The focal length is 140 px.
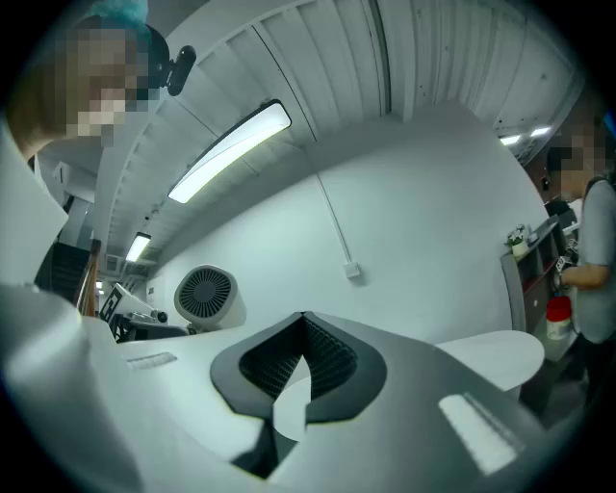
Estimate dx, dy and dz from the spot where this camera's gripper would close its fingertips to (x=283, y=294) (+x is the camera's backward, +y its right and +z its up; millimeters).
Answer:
(-951, -172, -315)

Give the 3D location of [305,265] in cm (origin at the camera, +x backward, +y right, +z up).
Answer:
(-103.6, -1.2, -14.3)

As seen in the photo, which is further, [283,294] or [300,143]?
[300,143]

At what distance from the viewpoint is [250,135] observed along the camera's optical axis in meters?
0.764

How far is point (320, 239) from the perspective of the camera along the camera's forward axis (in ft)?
3.388

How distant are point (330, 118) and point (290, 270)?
139.0 cm

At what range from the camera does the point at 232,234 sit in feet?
4.743

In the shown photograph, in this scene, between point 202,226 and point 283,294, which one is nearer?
point 283,294

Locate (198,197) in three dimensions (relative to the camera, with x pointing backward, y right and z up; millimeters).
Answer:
(-1581, -1407, 618)

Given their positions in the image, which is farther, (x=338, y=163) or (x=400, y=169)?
(x=338, y=163)

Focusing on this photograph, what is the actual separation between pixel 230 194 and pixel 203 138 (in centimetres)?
77.4

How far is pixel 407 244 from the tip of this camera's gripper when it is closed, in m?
0.934

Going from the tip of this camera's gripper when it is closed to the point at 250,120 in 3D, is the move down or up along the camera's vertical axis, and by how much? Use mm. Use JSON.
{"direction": "up", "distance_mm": 793}

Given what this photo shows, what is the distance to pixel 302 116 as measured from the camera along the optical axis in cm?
101.7

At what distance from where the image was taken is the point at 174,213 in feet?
5.466

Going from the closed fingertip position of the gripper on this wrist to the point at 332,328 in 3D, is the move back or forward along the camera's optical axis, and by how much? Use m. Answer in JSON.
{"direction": "back", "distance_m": 0.024}

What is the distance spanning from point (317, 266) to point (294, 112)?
1.278m

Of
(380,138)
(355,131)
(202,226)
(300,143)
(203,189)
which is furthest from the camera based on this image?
(202,226)

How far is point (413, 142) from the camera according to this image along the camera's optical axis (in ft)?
2.894

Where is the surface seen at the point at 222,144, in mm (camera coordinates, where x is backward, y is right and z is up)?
(-761, -552, 659)

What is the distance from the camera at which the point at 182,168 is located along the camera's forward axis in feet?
3.593

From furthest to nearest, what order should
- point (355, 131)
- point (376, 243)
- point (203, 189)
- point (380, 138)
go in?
point (203, 189), point (355, 131), point (380, 138), point (376, 243)

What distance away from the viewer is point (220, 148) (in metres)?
0.780

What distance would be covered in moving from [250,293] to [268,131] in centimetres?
124.2

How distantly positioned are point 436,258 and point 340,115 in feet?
4.597

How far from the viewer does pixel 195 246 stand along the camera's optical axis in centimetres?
175.1

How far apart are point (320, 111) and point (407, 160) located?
84.0 centimetres
